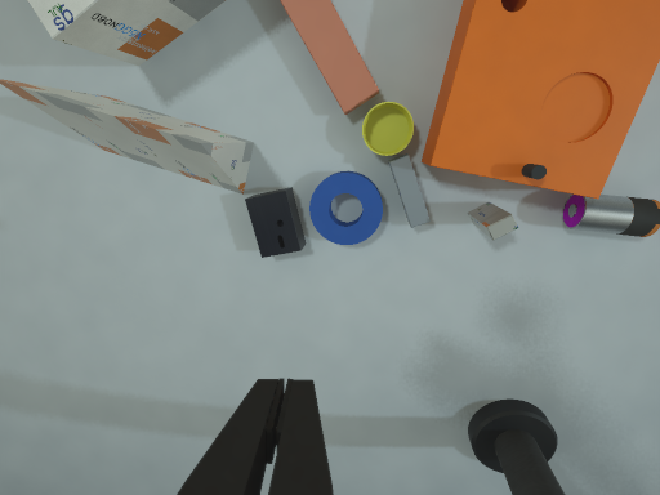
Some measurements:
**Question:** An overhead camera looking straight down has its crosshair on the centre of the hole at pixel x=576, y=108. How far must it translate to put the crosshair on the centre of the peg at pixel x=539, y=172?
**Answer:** about 50 millimetres

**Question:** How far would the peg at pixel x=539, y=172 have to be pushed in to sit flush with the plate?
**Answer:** about 17 millimetres

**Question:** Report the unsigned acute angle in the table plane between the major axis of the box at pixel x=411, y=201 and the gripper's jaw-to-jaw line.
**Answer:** about 67 degrees

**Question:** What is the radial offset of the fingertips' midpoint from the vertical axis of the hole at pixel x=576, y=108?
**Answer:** about 195 millimetres

